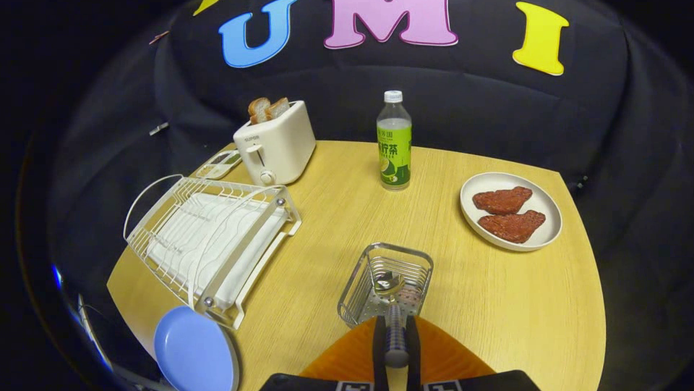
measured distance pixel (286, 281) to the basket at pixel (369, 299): 138 mm
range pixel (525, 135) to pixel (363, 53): 516 mm
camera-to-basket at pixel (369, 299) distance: 260 mm
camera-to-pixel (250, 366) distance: 217 mm
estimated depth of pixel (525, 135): 518 mm
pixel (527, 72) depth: 394 mm
